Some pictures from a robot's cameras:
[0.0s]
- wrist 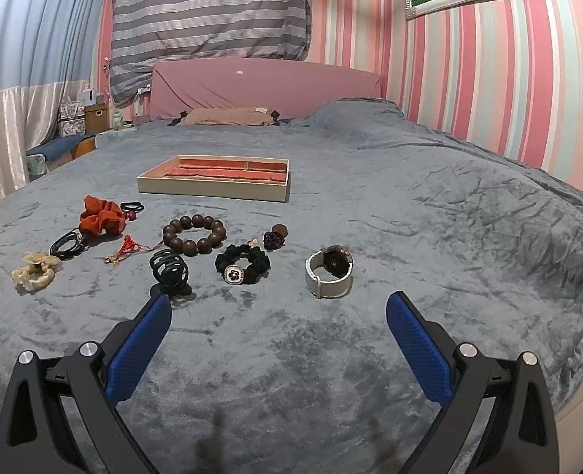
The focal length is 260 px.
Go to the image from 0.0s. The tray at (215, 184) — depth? 19.6 inches
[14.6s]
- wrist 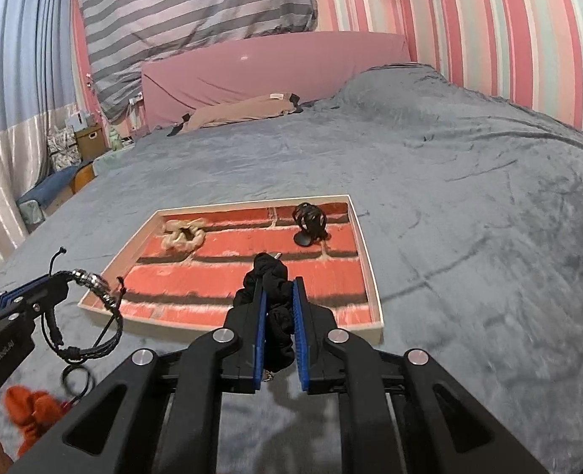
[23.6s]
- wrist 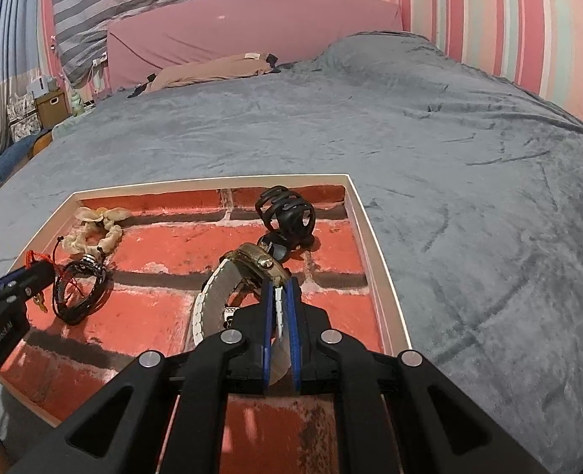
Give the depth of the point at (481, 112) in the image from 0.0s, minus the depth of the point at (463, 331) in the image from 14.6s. 30.7 inches
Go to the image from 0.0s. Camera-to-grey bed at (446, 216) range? 18.8 inches
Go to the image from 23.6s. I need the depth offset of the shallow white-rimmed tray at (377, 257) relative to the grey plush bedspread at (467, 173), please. -5.5 inches
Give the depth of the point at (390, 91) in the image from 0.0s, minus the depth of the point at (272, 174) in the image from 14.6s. 50.9 inches
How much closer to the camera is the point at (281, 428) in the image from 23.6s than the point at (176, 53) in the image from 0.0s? 60.5 inches
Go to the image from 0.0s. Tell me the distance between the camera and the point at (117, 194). 19.2 inches
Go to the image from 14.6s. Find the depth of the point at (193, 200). 20.5 inches
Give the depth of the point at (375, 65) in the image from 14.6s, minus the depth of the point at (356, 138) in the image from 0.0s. 13.8 inches
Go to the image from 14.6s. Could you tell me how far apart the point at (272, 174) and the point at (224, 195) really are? 5.1 inches
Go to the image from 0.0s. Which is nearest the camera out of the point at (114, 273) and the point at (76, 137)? the point at (114, 273)
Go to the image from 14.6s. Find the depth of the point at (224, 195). 20.6 inches
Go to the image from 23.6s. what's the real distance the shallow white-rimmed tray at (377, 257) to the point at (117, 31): 77.3 inches
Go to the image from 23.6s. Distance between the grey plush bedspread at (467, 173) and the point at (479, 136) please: 5.9 inches
